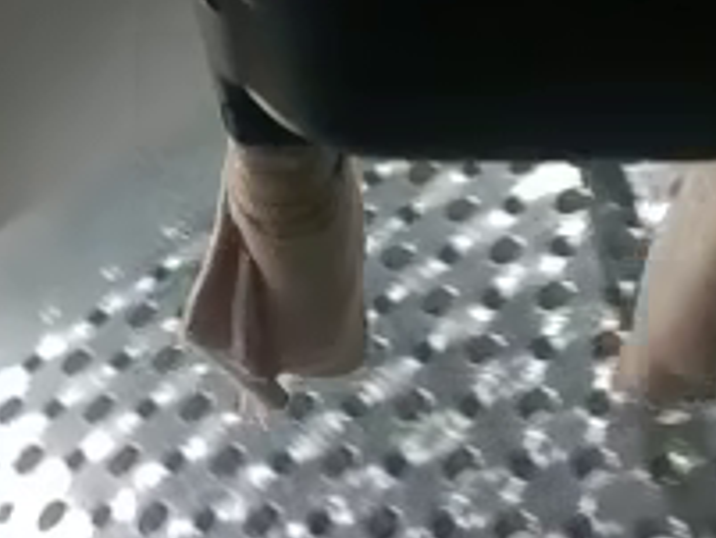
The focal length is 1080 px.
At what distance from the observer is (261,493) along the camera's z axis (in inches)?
9.40

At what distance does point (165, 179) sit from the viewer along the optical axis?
32.3cm

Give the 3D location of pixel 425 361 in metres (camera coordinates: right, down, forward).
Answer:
(0.015, 0.021, 0.243)

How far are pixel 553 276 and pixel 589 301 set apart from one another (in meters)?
0.012

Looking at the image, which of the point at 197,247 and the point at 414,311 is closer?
the point at 414,311

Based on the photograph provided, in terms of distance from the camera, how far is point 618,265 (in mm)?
238

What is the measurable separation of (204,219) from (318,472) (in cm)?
9.5

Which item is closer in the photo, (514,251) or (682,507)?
(682,507)

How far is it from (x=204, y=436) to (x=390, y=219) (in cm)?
7.0

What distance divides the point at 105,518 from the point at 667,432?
0.420 ft

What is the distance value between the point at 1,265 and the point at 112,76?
1.411 meters

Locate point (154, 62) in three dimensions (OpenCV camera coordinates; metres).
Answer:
(-0.304, -0.312, 1.664)

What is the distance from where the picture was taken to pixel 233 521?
0.237m

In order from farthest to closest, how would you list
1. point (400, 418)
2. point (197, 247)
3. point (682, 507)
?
point (197, 247)
point (400, 418)
point (682, 507)

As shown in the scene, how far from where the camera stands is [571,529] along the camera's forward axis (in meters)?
0.204

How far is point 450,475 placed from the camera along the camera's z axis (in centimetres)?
22.2

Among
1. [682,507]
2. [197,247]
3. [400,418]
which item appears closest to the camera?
[682,507]

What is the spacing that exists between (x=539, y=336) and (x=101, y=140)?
1.424 metres

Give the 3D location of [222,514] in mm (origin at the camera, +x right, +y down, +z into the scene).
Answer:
(-29, 54, 240)

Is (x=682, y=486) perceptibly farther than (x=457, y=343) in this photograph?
No

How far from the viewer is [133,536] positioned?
0.807ft

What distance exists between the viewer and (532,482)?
213mm

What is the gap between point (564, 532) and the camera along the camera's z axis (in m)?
0.204
